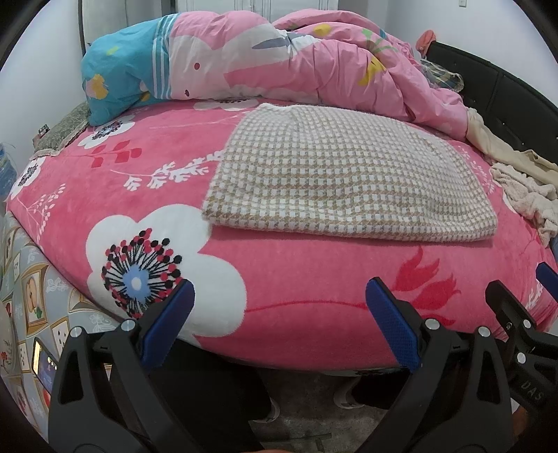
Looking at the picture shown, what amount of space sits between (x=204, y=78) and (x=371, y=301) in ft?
2.029

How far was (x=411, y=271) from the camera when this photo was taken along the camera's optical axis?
22.1cm

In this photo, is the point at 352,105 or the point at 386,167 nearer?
the point at 386,167

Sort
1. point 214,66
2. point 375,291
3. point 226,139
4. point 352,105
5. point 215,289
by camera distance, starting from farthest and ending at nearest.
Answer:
point 352,105
point 214,66
point 226,139
point 215,289
point 375,291

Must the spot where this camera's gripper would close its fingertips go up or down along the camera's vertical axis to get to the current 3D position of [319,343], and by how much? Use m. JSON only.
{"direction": "down", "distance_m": 0.089}

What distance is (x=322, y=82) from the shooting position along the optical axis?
18.50 inches

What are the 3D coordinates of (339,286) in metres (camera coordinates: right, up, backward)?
(0.062, -0.067, -0.212)

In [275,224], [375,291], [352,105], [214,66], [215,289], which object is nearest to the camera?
[375,291]

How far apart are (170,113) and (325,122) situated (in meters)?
0.465

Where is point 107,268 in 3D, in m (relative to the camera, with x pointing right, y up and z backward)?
(-0.229, -0.060, -0.211)

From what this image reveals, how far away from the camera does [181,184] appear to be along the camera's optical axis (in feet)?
0.968

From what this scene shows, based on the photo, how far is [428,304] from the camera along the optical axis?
19.7cm

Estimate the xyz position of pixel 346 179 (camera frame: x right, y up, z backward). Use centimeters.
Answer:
(8.4, 5.6, -26.3)

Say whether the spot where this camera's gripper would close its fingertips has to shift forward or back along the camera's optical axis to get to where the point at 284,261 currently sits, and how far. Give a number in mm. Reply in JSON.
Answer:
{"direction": "forward", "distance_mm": 96}

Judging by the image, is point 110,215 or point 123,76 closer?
point 110,215

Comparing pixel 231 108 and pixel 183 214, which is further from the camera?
pixel 231 108

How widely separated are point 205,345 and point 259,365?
6.9cm

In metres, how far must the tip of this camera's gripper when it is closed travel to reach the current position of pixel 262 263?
0.097

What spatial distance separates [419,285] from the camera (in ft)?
0.691

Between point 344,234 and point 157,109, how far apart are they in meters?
0.687

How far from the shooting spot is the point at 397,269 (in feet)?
0.732

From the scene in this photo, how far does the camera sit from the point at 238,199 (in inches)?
9.58

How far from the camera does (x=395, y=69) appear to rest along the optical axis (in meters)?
0.426

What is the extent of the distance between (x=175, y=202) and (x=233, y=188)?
9.3 centimetres

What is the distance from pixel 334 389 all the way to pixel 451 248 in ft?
1.877

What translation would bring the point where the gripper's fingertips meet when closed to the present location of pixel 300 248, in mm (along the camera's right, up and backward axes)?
(23, 6, -105)

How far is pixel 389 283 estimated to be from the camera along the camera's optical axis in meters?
0.214
